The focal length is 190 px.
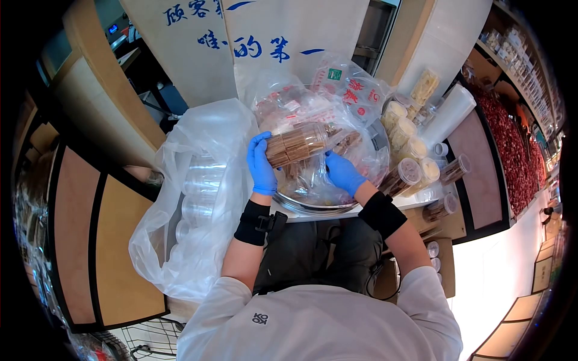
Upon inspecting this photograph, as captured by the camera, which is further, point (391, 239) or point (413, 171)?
point (413, 171)

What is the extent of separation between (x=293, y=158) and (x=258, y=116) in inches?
9.03

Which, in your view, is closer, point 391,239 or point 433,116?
point 391,239

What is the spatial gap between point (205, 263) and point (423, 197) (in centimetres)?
67.6

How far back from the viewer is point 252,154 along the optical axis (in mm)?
383

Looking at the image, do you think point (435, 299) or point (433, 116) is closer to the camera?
point (435, 299)

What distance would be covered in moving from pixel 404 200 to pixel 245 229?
50.0 centimetres

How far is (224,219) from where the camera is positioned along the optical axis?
408 mm

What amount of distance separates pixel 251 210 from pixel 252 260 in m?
0.113

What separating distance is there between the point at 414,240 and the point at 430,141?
533 mm

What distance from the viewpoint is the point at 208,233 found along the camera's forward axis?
0.357 m

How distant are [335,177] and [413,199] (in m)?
0.317

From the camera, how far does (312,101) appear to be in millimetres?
612

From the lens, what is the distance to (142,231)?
21.3 centimetres

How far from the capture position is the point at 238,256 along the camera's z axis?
36.9 centimetres

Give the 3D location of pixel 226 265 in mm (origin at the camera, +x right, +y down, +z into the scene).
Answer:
(-150, 197, 367)

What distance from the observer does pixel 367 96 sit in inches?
20.73

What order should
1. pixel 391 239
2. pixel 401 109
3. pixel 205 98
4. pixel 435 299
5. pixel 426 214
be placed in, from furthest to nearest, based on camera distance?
pixel 205 98 > pixel 426 214 > pixel 401 109 > pixel 391 239 > pixel 435 299

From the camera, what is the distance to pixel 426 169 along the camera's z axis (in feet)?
1.391

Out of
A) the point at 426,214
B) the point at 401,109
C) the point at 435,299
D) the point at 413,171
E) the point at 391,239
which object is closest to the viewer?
the point at 435,299

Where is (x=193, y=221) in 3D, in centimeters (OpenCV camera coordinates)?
(-29.9, 12.7, 49.3)

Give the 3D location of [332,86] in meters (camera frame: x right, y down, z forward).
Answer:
(0.141, -0.327, 0.584)

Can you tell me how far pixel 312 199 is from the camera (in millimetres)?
495
